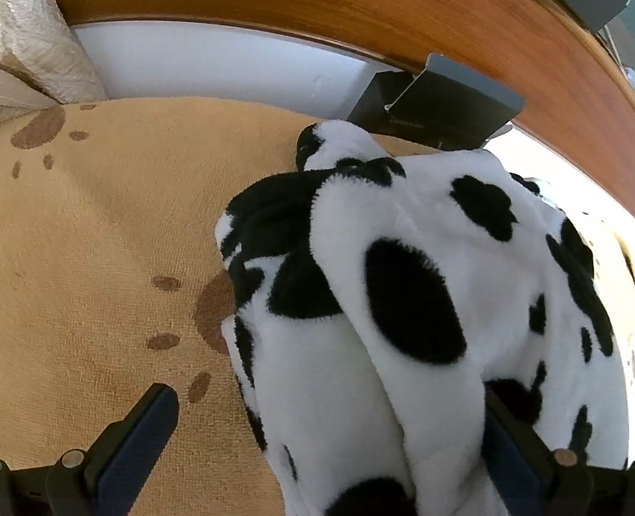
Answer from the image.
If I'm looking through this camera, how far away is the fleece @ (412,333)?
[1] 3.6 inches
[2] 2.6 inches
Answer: 1
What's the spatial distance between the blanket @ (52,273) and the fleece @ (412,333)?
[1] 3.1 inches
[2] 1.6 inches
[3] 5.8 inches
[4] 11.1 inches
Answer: 3
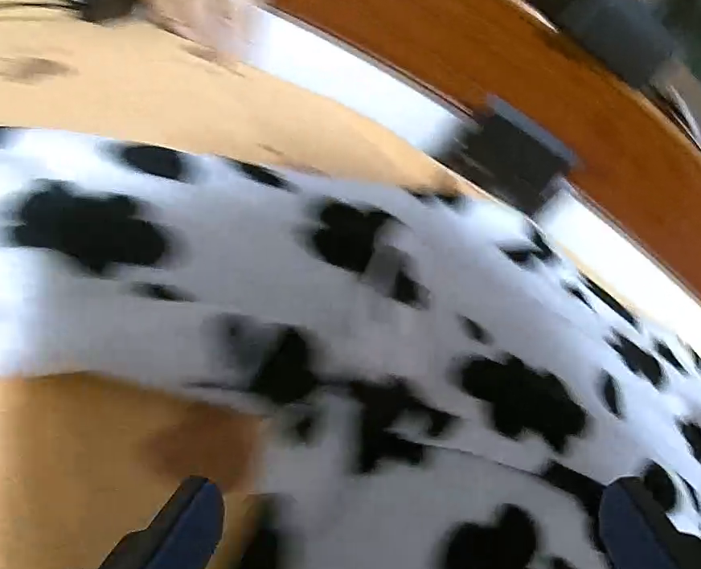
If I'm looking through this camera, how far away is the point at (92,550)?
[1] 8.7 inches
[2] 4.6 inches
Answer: 2
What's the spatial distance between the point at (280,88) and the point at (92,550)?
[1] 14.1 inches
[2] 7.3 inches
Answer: 1
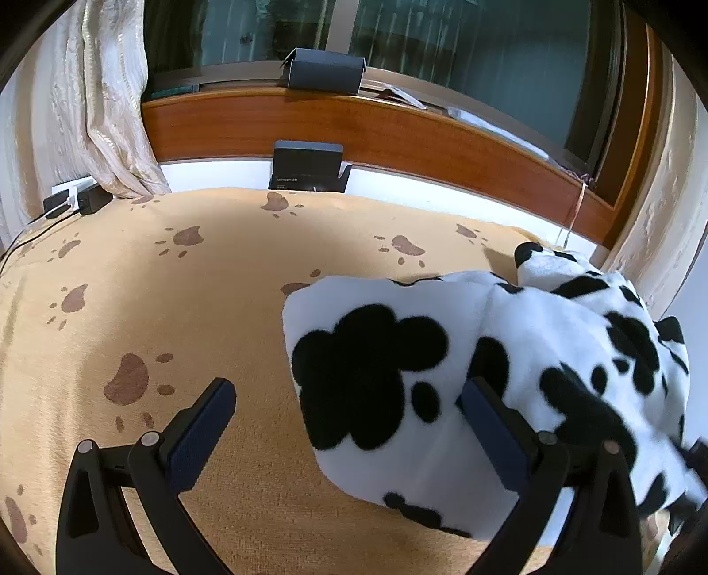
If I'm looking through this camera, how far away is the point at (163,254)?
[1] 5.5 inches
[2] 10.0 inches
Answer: 2
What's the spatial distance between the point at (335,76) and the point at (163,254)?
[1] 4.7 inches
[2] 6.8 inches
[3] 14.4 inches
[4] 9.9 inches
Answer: 3
